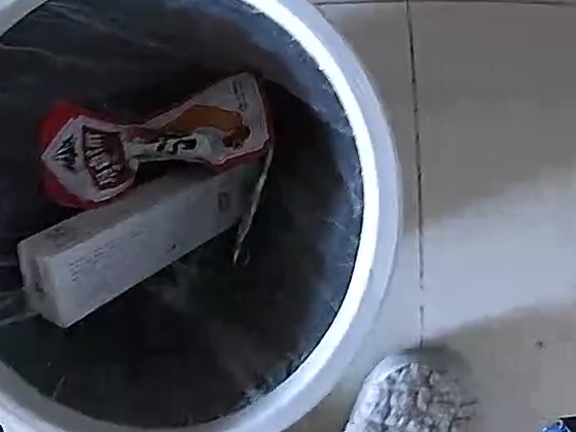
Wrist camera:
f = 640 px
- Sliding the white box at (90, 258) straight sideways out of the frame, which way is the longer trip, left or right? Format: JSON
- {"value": "right"}
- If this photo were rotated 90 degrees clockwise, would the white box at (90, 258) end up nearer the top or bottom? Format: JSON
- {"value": "top"}
